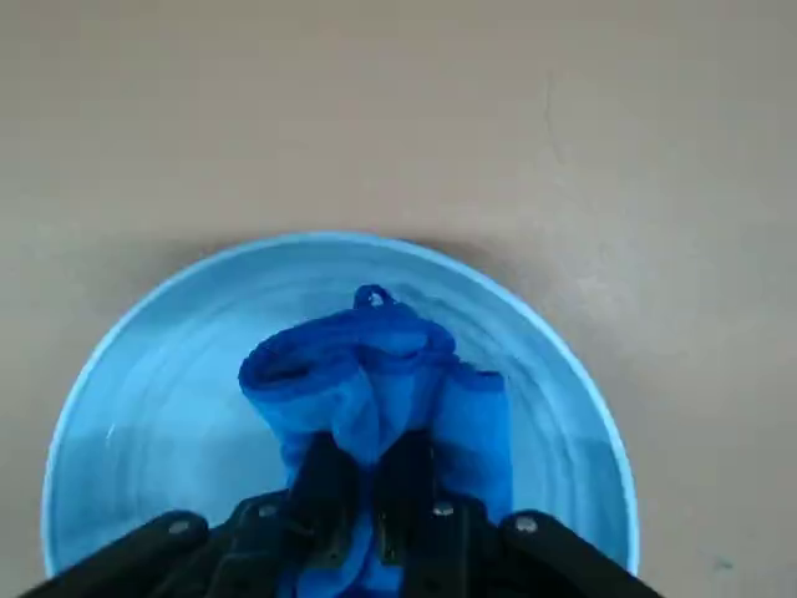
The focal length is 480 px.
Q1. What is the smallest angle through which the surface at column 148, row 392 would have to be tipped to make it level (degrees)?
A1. 29°

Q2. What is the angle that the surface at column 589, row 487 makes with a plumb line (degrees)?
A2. 53°

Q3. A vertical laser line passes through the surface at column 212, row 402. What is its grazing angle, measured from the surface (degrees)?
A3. 88°

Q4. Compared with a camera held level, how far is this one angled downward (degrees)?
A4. 85°

